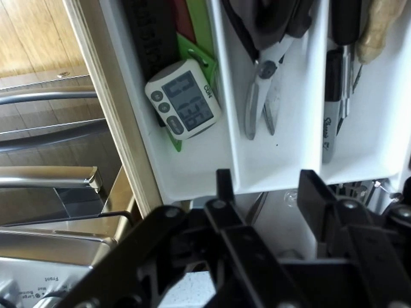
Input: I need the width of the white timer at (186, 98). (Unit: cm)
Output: 6 cm wide.
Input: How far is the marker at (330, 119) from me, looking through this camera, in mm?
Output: It's 352 mm away.
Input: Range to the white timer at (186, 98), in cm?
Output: Around 34 cm.
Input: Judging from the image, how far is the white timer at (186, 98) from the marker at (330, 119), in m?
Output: ~0.16 m
